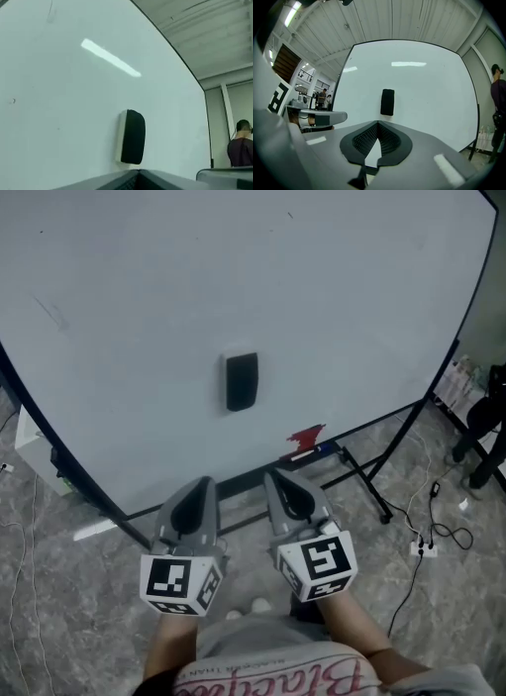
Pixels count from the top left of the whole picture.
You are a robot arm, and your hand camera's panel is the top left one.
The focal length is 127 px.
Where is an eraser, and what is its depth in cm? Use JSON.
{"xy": [131, 137], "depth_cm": 24.5}
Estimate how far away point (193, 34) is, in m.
1.577
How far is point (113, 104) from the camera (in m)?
0.261
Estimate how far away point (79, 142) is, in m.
0.193
